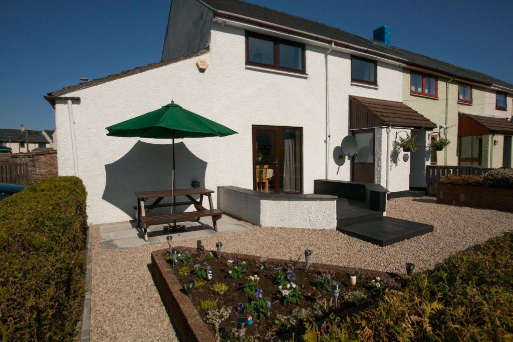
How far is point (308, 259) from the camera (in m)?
3.723
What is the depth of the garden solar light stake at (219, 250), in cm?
402.3
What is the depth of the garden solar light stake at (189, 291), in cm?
289.8
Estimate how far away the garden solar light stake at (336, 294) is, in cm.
277.9
